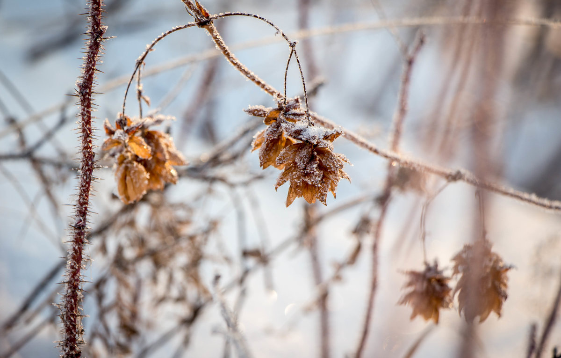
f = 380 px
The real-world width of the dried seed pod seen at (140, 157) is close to 2.9 centimetres.
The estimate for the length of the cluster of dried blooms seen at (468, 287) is 4.7 centimetres.
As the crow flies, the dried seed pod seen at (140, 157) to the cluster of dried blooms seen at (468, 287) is 13.7 centimetres.
